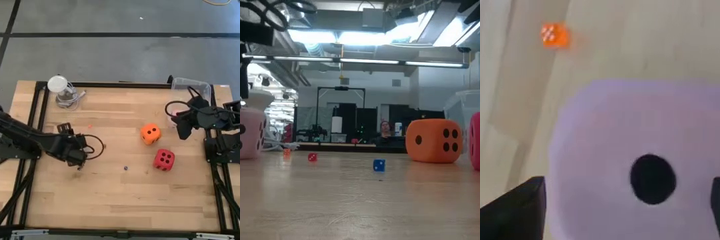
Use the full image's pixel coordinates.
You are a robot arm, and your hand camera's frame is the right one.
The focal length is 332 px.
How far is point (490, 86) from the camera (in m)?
0.245
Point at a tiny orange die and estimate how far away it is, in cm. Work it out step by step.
Pixel: (555, 36)
Edge pixels: (540, 35), (569, 35)
Apparent size = 569 − 540 = 29 px
Physical size ≈ 1.9 cm
Distance from the camera = focal length × physical size / apparent size = 332 × 1.9 / 29 = 21.8 cm
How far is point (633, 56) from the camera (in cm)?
20.2
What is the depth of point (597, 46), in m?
0.211
